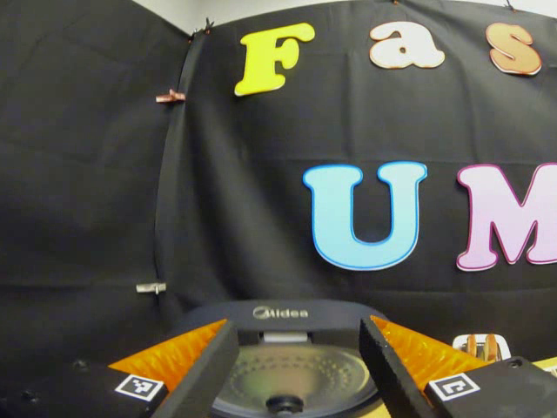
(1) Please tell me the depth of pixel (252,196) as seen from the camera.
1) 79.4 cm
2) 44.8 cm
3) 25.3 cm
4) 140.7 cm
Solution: 1)
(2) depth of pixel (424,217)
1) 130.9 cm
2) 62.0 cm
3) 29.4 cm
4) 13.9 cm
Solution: 2)
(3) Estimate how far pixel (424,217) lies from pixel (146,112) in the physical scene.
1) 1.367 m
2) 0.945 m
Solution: 2)
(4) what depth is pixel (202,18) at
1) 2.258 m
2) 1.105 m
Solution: 2)
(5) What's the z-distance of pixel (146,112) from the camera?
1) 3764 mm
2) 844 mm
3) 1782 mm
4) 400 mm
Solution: 2)
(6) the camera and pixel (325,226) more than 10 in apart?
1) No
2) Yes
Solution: 2)
